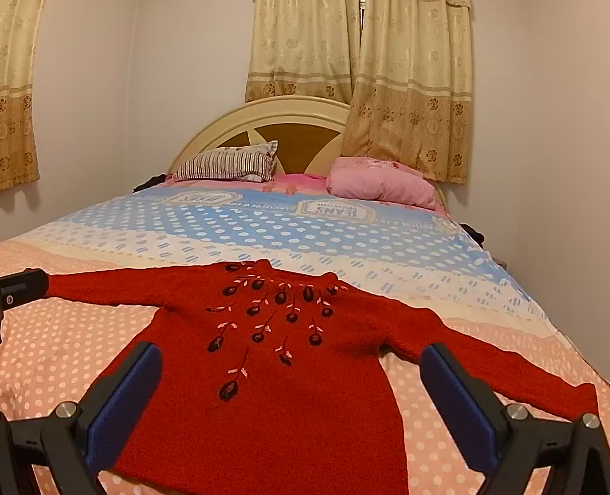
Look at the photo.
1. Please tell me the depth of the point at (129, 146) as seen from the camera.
2.13 m
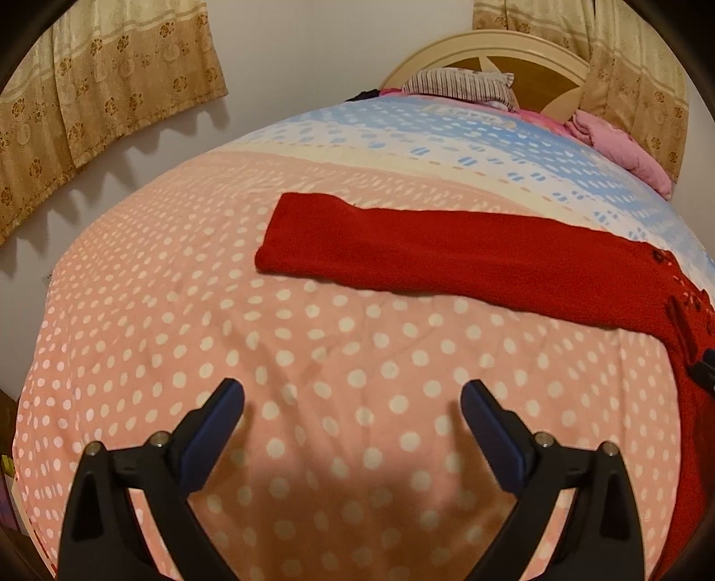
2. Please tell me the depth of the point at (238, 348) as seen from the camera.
0.15 m
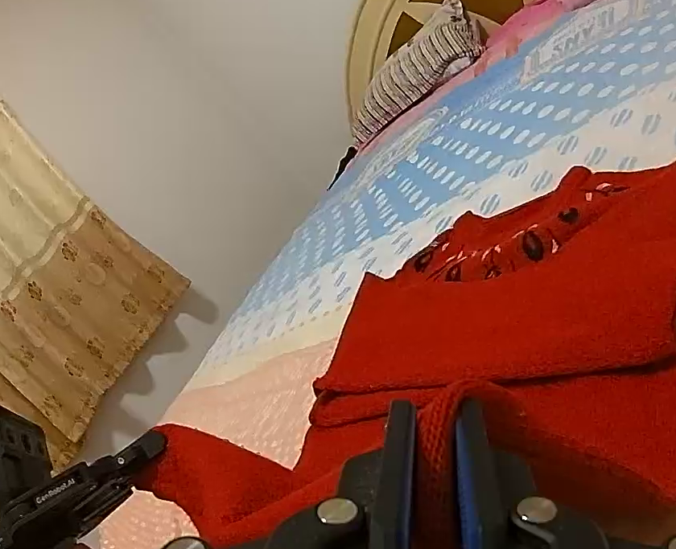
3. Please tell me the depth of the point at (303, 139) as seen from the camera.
2.46 m
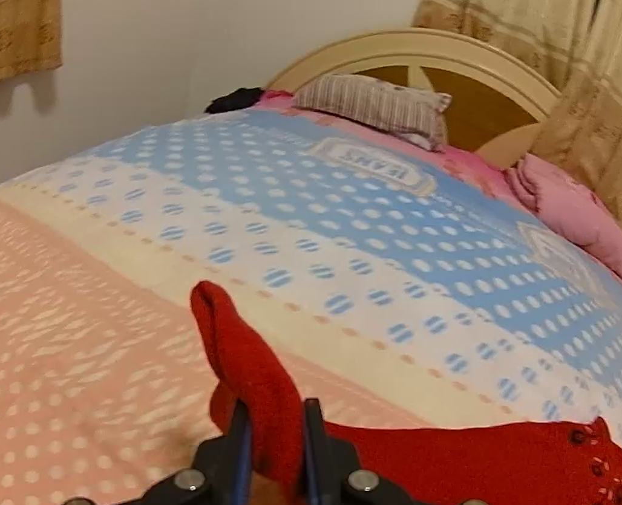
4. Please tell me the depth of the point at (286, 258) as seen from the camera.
0.43 m
